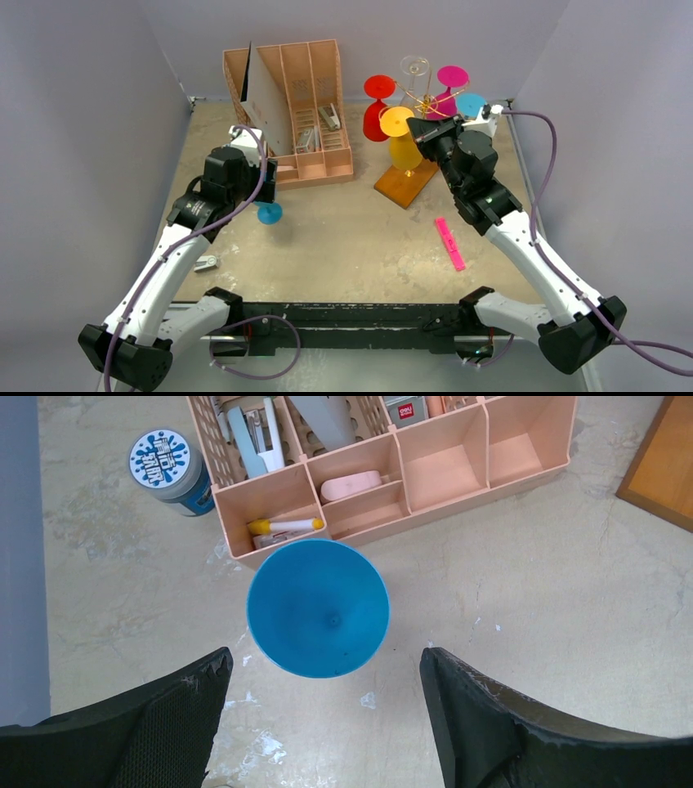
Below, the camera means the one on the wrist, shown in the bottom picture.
The distance from the fingertips to the file organiser at (457, 469) is 281 millimetres.
